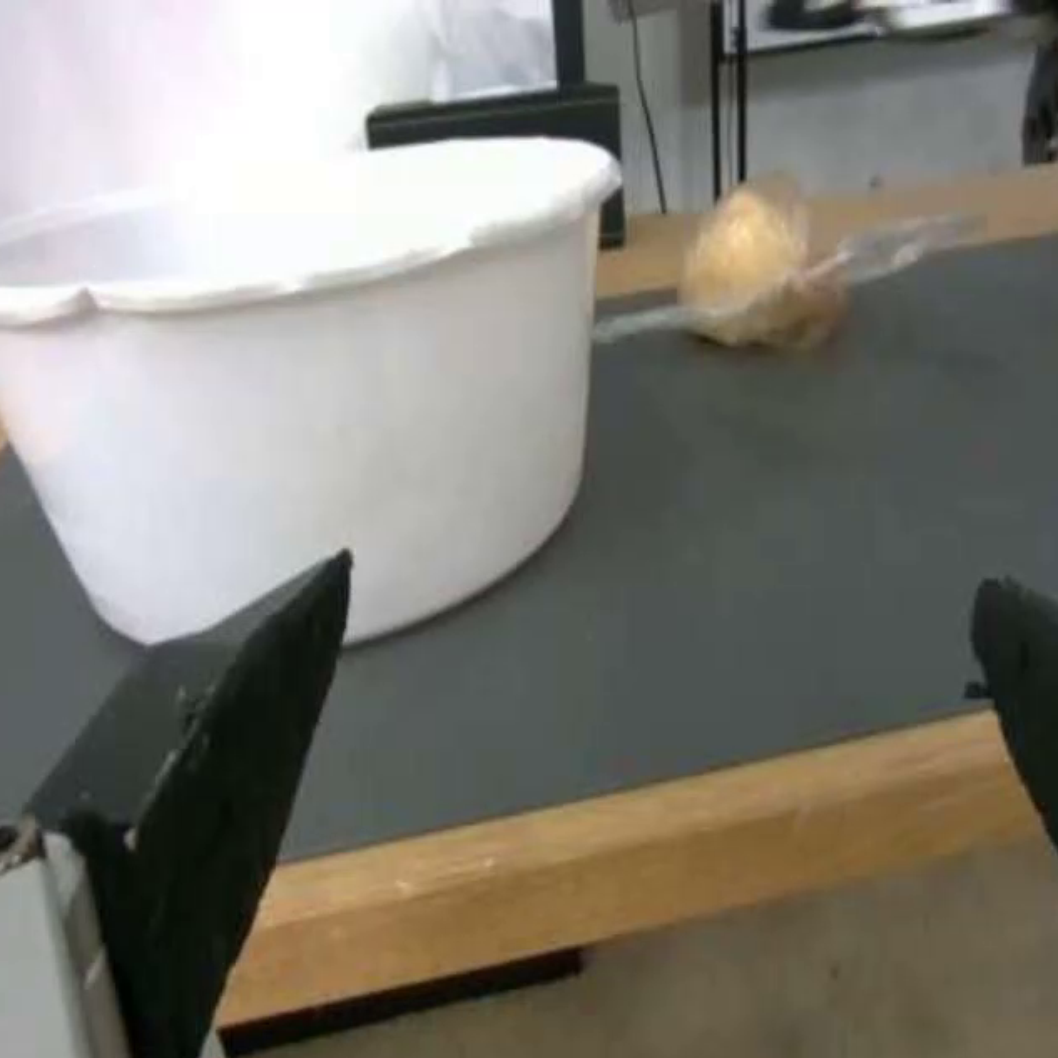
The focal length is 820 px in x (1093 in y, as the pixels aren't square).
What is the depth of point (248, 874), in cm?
9.7
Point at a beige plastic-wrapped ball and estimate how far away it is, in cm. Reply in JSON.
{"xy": [744, 286], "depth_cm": 42.1}
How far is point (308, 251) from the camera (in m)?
0.383
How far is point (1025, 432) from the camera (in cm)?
33.4
